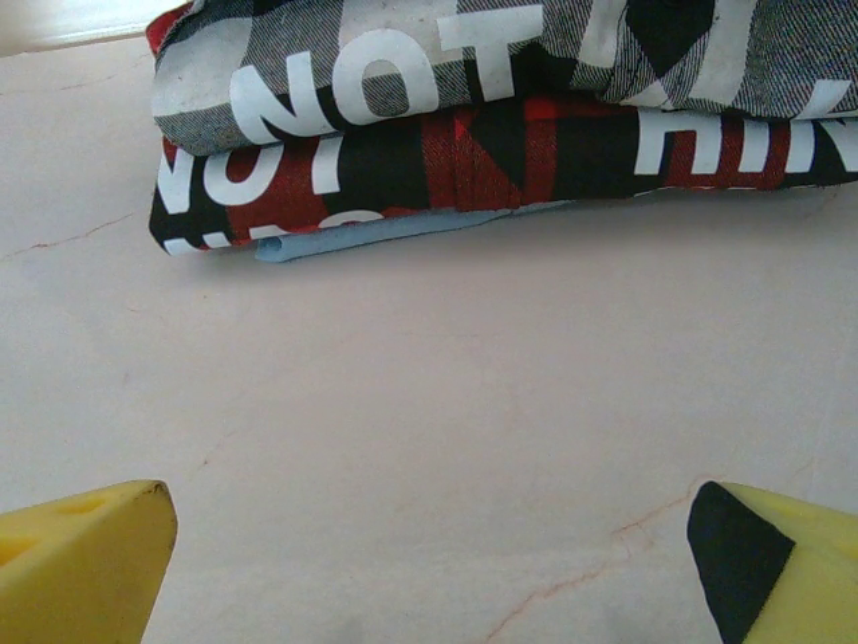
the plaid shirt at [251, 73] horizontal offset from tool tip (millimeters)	left by 61
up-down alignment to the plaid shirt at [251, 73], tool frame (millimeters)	up by 68
